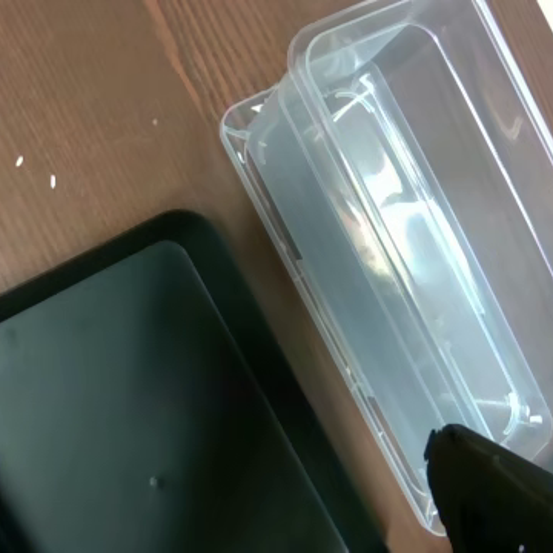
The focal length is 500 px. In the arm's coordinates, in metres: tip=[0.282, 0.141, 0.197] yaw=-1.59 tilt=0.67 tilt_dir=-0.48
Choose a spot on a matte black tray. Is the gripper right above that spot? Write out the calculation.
Matte black tray: at (114, 369)
Where the gripper would land: (88, 380)
Offset right in the image ≈ 0.015 m
Offset up in the image ≈ 0.006 m
Image right, in the arm's axes = (cos(yaw), sin(yaw)) = (cos(-1.59), sin(-1.59)) = (-0.019, -1.000)
Image up, in the arm's axes = (-sin(yaw), cos(yaw)) = (1.000, -0.019)
Move = offset right · image right + offset up · image up = 0.015 · (-0.019, -1.000) + 0.006 · (1.000, -0.019) = (0.006, -0.015) m
Target = tip + move = (0.282, 0.141) + (0.006, -0.015) = (0.288, 0.126) m
Length of the move = √(0.006² + (-0.015)²) = 0.016 m
Lined up (within 0.02 m)? 0.016 < 0.02, so yes
